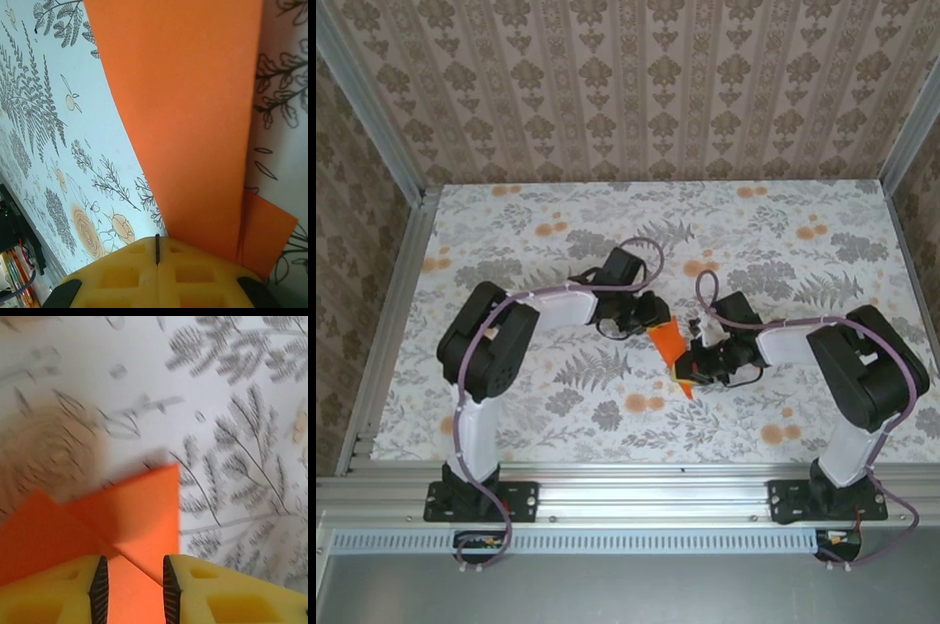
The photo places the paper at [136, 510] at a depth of 10cm.
